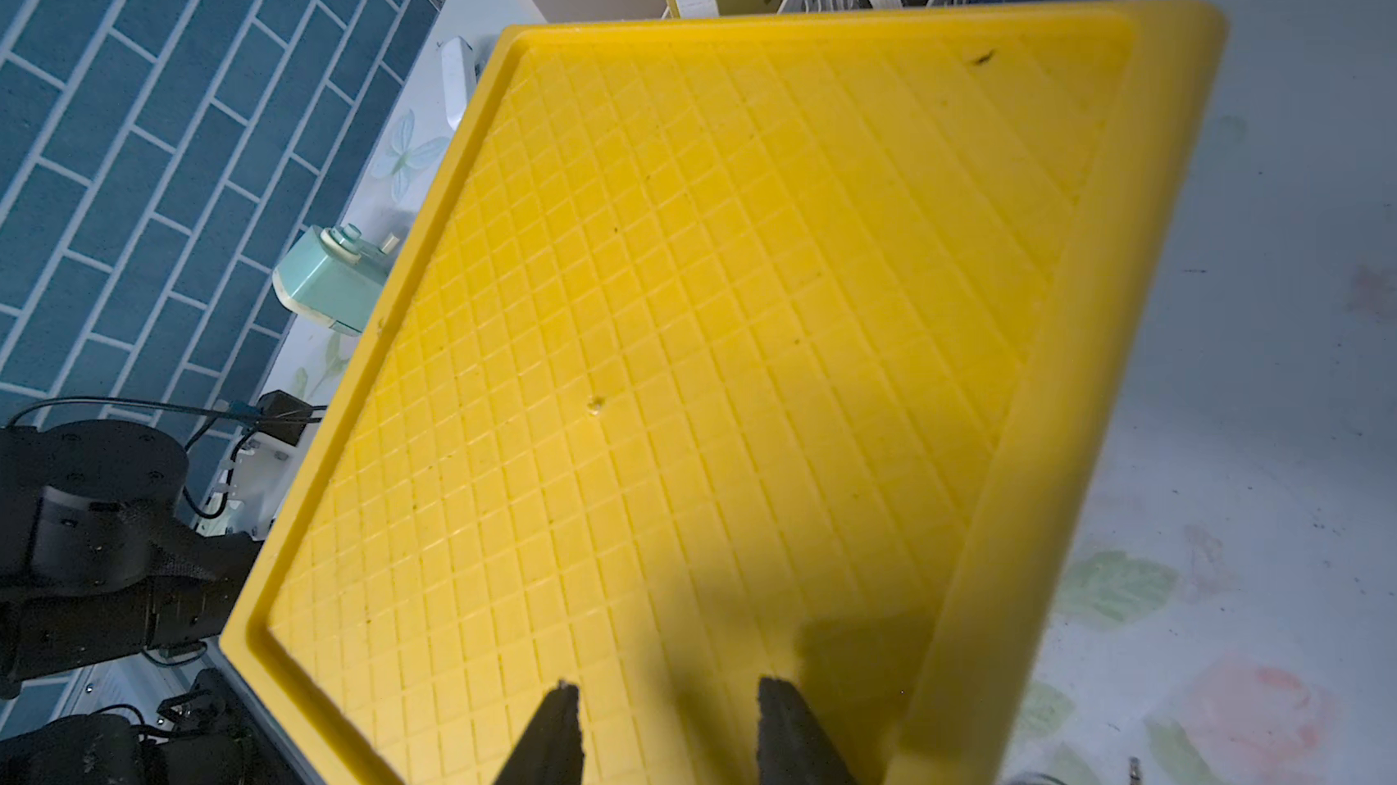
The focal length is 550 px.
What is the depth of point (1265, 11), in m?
0.29
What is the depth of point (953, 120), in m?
0.11
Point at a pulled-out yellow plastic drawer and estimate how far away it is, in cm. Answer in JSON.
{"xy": [710, 433], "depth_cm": 11.8}
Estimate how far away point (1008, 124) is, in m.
0.11
